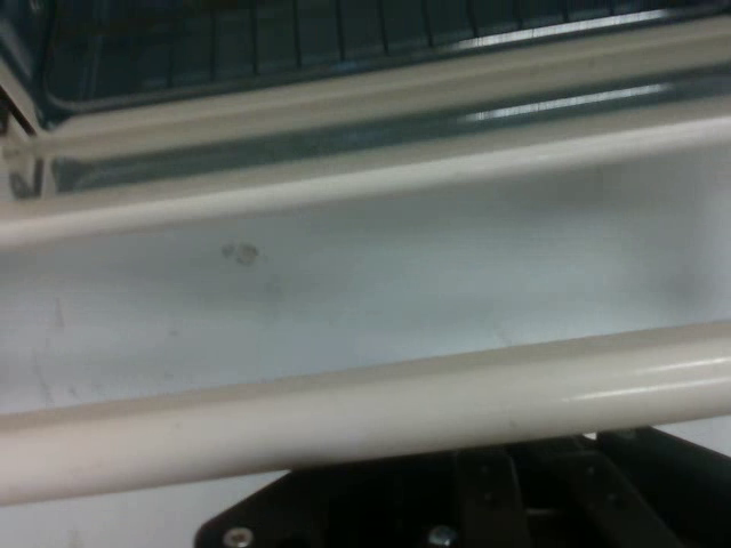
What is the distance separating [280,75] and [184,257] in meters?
0.111

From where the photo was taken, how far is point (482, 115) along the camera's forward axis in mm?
364

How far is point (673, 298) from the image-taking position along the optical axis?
33.0 cm

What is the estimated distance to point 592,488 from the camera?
0.350ft

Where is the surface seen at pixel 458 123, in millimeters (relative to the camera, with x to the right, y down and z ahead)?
(48, -79, 363)

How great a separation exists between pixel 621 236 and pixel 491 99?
0.097 m

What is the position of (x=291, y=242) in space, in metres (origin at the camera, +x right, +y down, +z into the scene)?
(-0.038, -0.016, 0.356)

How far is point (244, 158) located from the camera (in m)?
0.369

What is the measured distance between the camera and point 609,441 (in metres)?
0.131

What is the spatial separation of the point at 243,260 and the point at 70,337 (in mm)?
93

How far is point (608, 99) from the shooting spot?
362 mm

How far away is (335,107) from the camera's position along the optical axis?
364 mm

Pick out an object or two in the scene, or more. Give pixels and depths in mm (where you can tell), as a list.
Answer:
- handle bar (366,412)
- oven rack (286,45): 386 mm

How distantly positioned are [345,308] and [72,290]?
0.461ft

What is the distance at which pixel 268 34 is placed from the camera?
39.0cm
